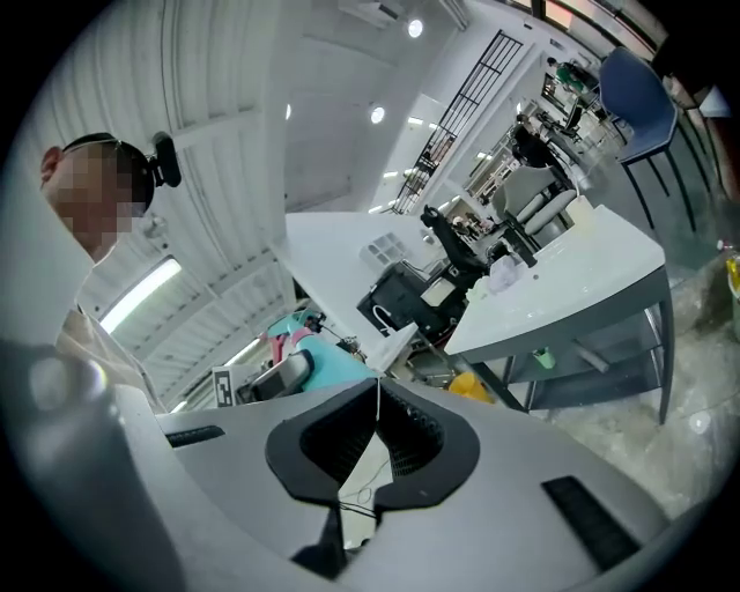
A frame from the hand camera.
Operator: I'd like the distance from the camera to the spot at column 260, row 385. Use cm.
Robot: 15.5cm.
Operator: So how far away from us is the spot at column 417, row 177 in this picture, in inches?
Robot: 230.4in.
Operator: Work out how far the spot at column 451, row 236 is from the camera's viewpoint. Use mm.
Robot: 1284mm.
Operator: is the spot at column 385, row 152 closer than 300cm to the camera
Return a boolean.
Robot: False
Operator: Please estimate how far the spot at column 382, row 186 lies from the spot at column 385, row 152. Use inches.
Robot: 57.2in.
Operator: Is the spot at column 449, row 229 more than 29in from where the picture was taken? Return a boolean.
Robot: True
